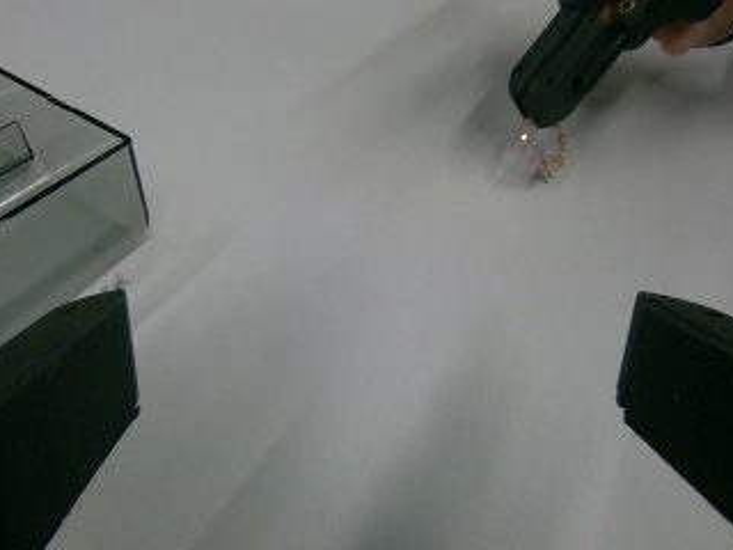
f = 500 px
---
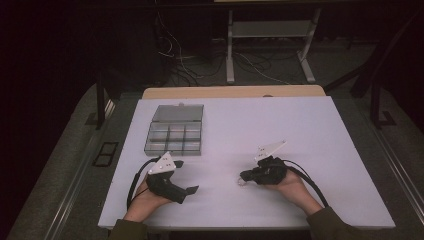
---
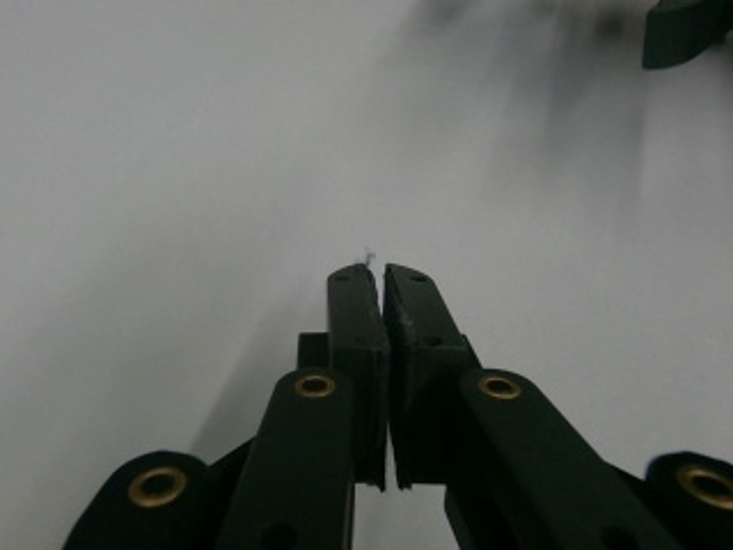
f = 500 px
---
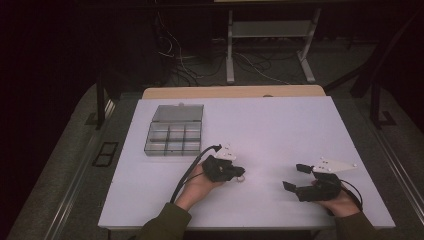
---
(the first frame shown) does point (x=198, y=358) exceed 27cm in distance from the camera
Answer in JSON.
{"value": false}

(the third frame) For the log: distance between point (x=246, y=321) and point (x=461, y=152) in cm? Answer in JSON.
{"value_cm": 10.7}

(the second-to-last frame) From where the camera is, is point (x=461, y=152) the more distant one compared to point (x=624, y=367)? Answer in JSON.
{"value": true}

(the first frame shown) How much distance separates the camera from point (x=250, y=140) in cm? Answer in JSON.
{"value_cm": 22.3}

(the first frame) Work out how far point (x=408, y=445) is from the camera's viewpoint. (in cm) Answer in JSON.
{"value_cm": 14.6}

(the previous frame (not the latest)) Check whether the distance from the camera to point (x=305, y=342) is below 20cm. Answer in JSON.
{"value": true}

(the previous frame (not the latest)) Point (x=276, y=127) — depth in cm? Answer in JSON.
{"value_cm": 18.6}

